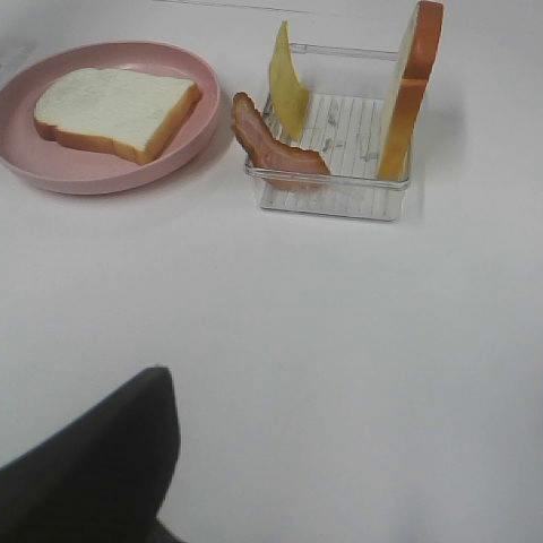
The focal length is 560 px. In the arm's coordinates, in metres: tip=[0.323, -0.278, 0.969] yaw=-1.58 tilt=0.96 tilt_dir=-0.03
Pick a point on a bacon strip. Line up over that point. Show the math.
Bacon strip: pixel (270, 153)
Spot straight below the gripper: below the image
Error right in the image ≈ -0.055 m
Error up in the image ≈ 0.292 m
Image right, in the arm's axes = (cos(yaw), sin(yaw)) = (cos(-1.58), sin(-1.58)) = (-0.009, -1.000)
Image up, in the arm's axes = (-sin(yaw), cos(yaw)) = (1.000, -0.009)
Move = error right × image right + error up × image up = -0.055 × (-0.009, -1.000) + 0.292 × (1.000, -0.009) = (0.292, 0.052) m
Goal = tip + move = (0.323, -0.278) + (0.292, 0.052) = (0.615, -0.226) m
Distance to move = √(0.292² + 0.052²) = 0.297 m
Lined up before the move (within 0.02 m)? 0.297 ≥ 0.02, so no
